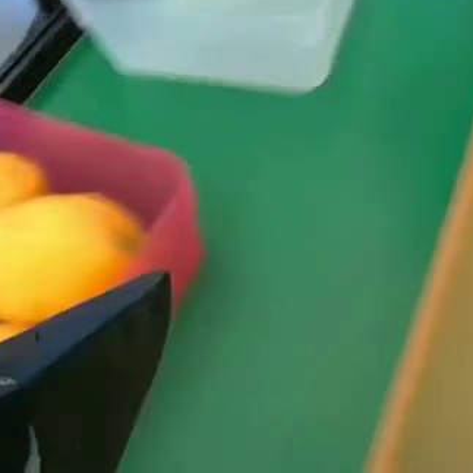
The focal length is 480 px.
Hooking the yellow lemon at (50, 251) and towing it rightward across the picture would take it which way, toward the centre or away from the centre?
toward the centre
Would at least one of these be false in the camera view: 'the yellow lemon is left of the gripper', 'the gripper is right of the yellow lemon'?
no
